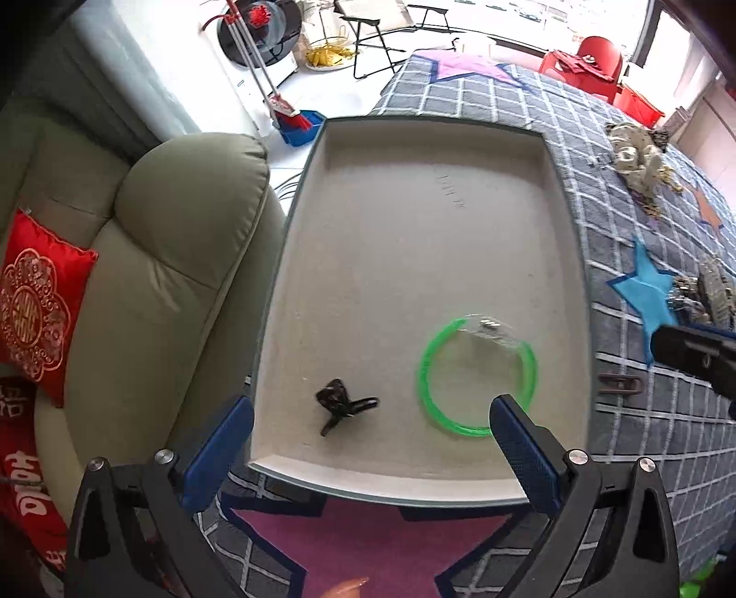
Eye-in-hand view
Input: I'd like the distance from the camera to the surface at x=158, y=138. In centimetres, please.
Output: It's 47.0 cm away.
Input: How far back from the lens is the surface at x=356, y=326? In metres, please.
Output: I'd say 0.190 m.
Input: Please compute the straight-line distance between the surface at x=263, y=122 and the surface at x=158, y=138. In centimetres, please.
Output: About 67.1 cm apart.
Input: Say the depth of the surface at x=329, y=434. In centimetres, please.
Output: It's 17.1 cm away.
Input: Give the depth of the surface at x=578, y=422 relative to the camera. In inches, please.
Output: Somewhere near 5.4 in.
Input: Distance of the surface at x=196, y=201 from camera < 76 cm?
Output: Yes
